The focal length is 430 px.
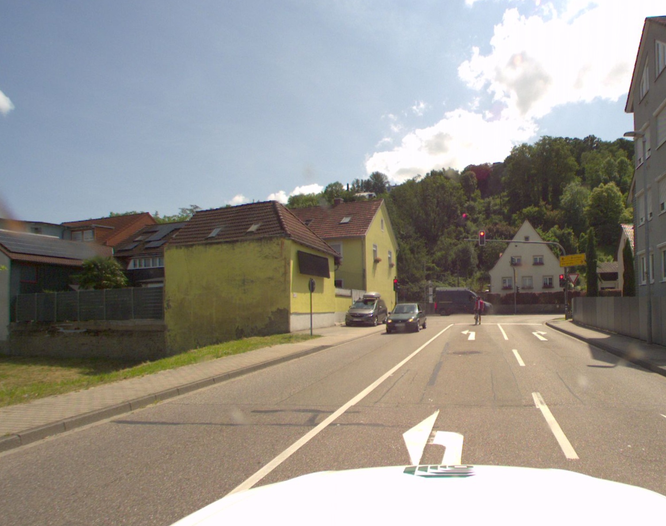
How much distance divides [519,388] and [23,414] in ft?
23.6

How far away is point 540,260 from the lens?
58.1 meters

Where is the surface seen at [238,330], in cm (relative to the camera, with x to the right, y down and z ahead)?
(-447, 338, 2290)

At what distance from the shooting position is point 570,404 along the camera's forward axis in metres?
5.62

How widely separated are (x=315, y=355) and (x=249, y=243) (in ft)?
37.0

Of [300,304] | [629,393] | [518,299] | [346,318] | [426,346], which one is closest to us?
[629,393]

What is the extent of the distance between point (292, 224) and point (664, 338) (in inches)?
723

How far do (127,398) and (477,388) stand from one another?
5590mm

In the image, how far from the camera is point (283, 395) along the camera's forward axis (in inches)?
292

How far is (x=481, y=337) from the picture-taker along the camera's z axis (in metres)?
16.0

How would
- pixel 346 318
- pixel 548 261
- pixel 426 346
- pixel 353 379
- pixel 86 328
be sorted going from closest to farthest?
pixel 353 379
pixel 426 346
pixel 346 318
pixel 86 328
pixel 548 261

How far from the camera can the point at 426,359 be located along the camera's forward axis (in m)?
10.7

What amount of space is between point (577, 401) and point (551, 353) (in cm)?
565

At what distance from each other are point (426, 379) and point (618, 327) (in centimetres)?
1095

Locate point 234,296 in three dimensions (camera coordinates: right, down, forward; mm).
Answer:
(-4645, 1750, 23209)

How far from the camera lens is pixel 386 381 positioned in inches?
314

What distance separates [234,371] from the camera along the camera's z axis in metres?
9.79

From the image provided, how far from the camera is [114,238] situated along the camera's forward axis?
46339 millimetres

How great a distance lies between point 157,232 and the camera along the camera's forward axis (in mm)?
45132

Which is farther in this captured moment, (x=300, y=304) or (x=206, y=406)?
(x=300, y=304)

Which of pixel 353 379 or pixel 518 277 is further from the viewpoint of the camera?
pixel 518 277

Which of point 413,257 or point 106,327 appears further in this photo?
point 413,257

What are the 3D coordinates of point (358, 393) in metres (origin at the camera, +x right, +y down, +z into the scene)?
(0.45, 2.16, 7.11)
